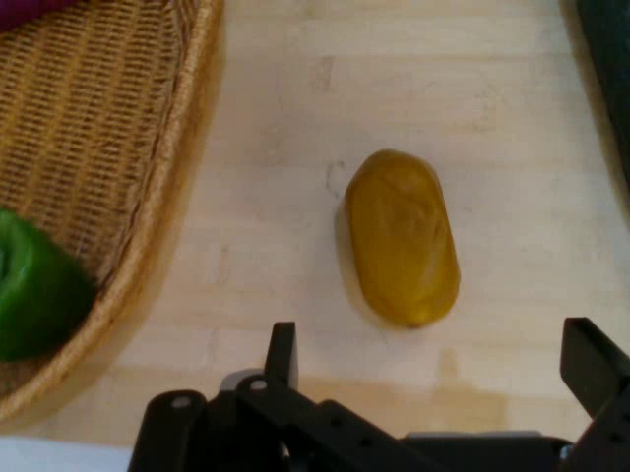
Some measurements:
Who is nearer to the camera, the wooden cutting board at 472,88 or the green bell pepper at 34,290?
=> the green bell pepper
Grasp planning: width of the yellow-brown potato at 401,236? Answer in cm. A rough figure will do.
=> 5 cm
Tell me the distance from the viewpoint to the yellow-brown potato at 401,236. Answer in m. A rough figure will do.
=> 0.28 m
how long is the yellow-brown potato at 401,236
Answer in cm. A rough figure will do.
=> 9 cm
